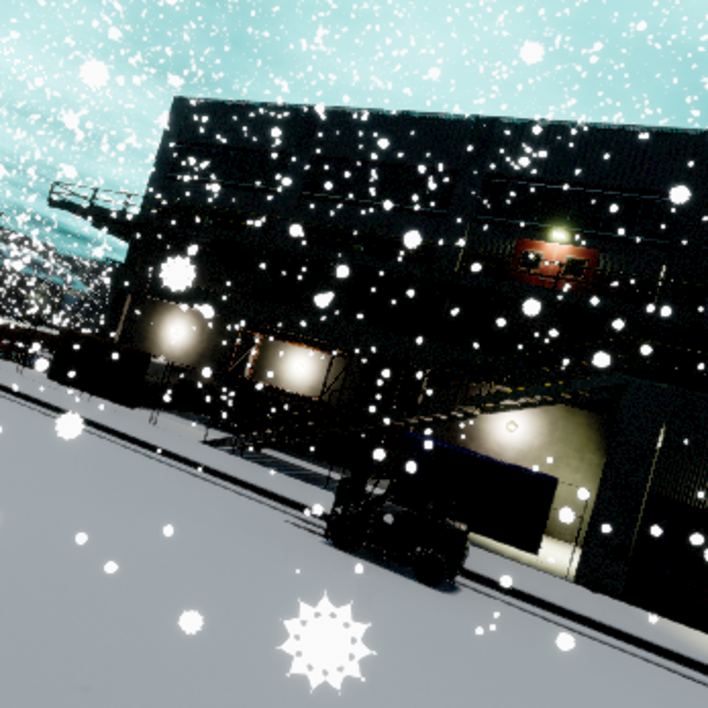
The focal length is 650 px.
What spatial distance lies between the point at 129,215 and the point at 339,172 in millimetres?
9472

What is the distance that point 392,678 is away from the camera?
7.63 m

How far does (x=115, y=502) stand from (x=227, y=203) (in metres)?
22.4

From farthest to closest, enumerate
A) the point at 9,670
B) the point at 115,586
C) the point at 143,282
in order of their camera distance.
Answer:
the point at 143,282 → the point at 115,586 → the point at 9,670

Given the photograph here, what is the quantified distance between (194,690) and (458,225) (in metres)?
22.9

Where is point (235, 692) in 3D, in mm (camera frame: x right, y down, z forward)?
(-1139, 3179, 6104)

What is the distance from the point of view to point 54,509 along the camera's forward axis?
976 cm

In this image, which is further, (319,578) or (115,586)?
(319,578)

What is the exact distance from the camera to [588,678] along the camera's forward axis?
32.4ft

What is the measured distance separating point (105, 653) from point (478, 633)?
5.50m

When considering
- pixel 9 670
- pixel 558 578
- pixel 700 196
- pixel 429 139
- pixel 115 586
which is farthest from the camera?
pixel 429 139

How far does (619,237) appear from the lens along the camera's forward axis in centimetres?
2450

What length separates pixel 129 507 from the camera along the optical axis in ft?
36.7

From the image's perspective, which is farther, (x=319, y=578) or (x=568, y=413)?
(x=568, y=413)

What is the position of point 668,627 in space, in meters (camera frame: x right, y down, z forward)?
(6.23, 5.48, 13.84)

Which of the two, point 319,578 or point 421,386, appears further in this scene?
point 421,386

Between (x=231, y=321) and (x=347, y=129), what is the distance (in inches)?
399

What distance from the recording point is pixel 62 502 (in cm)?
1020

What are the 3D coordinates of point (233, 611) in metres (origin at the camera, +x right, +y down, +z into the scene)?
(-1.53, 3.19, 8.06)

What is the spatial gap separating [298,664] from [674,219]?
2595cm

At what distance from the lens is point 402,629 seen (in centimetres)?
940

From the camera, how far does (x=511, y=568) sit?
1493 centimetres

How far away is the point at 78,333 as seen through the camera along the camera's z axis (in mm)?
21967
